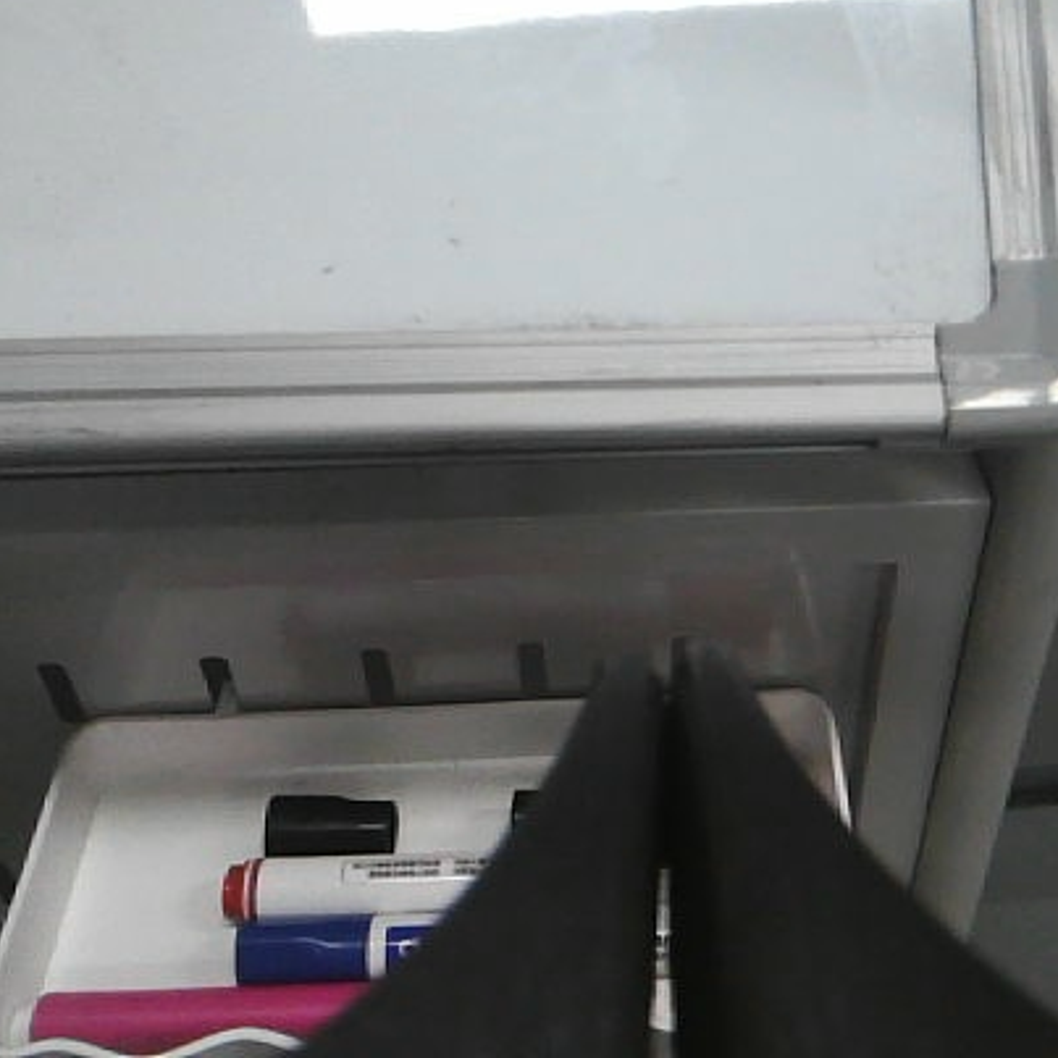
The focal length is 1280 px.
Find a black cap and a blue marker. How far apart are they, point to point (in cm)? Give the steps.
Black cap: pixel (332, 823), depth ≈ 32.8 cm
Blue marker: pixel (337, 949), depth ≈ 30.2 cm
Gap in the image plane ≈ 2.2 cm
Depth gap = 32.8 − 30.2 = 2.6 cm
Distance = √(gap in the image plane² + depth gap²) = √(2.2² + 2.6²) = 3.4 cm
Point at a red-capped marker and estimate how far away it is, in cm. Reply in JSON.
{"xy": [347, 888], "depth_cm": 31.3}
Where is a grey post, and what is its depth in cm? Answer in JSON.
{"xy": [1025, 589], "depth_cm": 29.8}
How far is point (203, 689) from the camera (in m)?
0.338
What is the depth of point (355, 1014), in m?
0.064
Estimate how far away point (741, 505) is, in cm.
27.8
